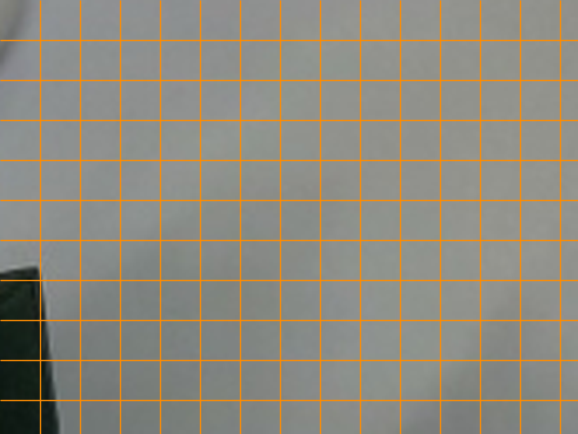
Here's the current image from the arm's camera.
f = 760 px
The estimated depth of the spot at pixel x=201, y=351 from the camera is 18 cm.
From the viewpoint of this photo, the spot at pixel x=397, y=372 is 17 cm away.
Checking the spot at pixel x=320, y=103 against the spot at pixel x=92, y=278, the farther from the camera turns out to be the spot at pixel x=320, y=103.
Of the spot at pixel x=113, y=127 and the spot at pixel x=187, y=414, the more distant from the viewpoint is the spot at pixel x=113, y=127.
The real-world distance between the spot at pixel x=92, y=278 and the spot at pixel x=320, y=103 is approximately 8 cm.
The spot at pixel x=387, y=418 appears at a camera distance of 17 cm.
